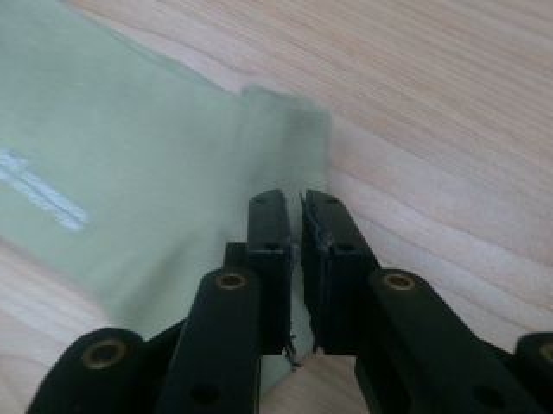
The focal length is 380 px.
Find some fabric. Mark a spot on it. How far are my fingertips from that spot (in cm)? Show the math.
Where the fingertips would meet: at (284, 228), depth ~ 11.2 cm
Fabric: at (92, 150), depth ~ 11.6 cm
Ahead = object depth - fingertip depth = 11.6 - 11.2 = 0.4 cm
Right of the fingertips ~ -5.9 cm
Down from the fingertips ~ -2.4 cm
Total distance = sqrt(ahead**2 + right**2 + down**2) = sqrt(0.4**2 + (-5.9)**2 + (-2.4)**2) = 6.4 cm
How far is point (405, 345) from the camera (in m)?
0.06
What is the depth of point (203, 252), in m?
0.10
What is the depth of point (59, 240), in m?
0.12
